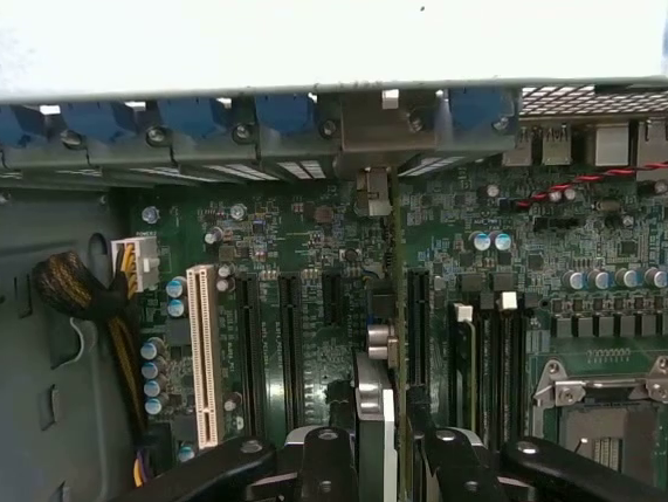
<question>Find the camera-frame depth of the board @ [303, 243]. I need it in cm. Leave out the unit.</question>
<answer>22.1</answer>
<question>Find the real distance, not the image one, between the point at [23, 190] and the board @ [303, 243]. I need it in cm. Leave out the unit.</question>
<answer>11.2</answer>
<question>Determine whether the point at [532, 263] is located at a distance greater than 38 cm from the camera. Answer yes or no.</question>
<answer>No</answer>
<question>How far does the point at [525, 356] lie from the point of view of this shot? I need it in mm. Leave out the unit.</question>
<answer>224</answer>
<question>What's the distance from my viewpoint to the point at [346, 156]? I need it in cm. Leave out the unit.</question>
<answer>11.7</answer>
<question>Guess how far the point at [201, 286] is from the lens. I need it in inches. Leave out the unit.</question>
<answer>8.3</answer>
